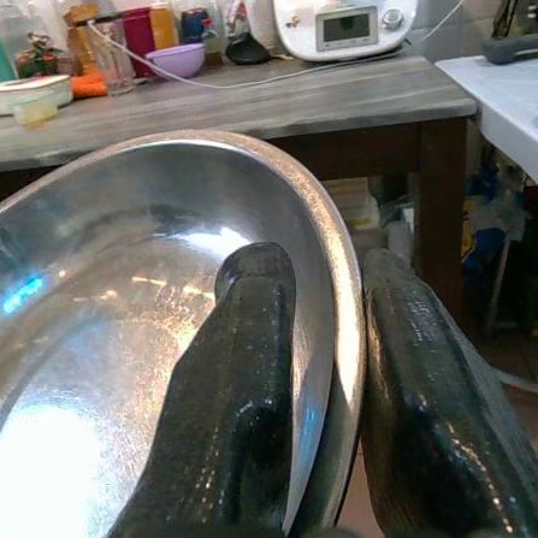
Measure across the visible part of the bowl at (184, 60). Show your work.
Physical size ≈ 10.4 cm
Edges: (157, 65), (203, 58)
Size in the image = sqrt((203 - 157)^2 + (65 - 58)^2) = 47 px
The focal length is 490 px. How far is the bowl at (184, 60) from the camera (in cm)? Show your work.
Depth = focal length * physical size / size in the image = 490 * 10.4 / 47 = 108.4 cm
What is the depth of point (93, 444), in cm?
13.6
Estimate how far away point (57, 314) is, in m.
0.18
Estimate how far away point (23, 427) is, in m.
0.15
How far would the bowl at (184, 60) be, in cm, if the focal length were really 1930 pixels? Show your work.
Depth = focal length * physical size / size in the image = 1930 * 10.4 / 47 = 427.1 cm
